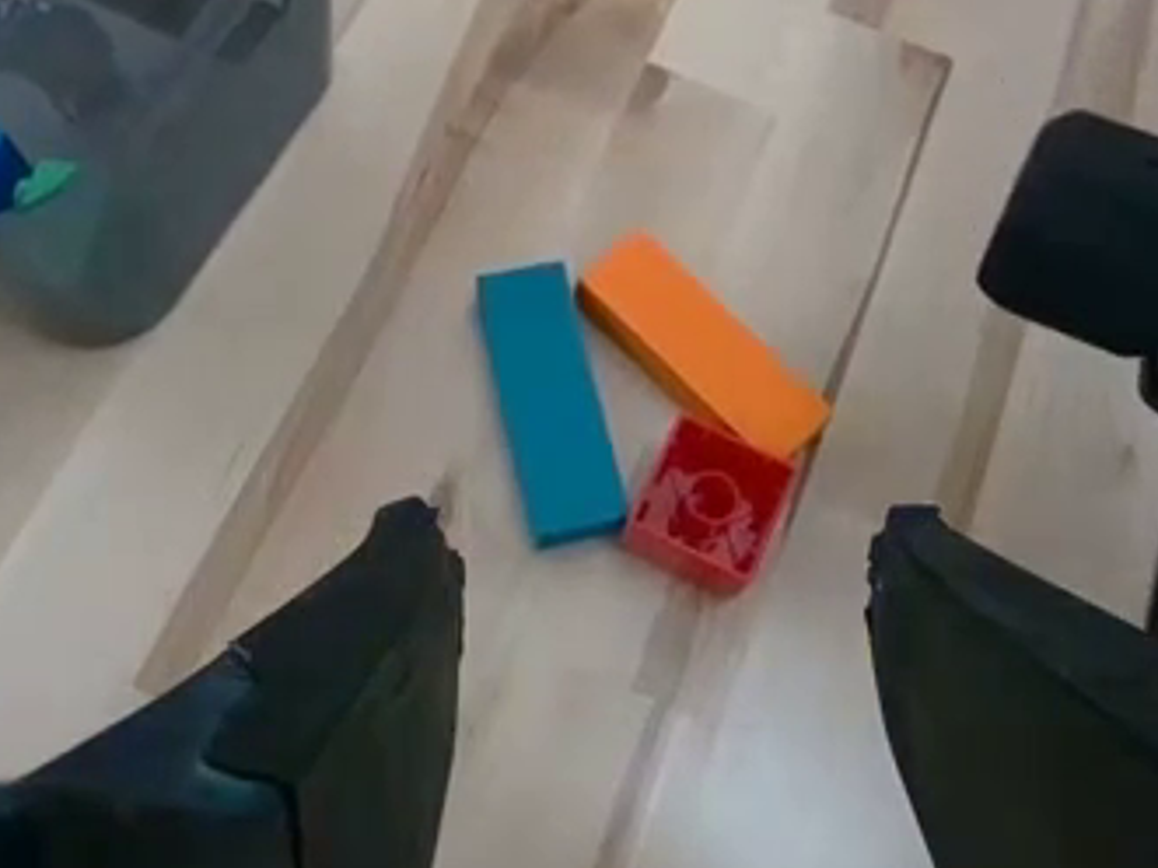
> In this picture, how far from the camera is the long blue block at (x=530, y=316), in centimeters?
roughly 29.8 cm
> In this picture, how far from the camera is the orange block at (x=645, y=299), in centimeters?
roughly 30.0 cm
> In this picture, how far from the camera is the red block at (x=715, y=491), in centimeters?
roughly 27.8 cm
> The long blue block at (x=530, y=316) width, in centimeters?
roughly 2.4 cm
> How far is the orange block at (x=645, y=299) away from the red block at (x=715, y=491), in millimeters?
roughly 55 mm
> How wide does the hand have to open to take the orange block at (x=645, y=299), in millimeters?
roughly 25 mm
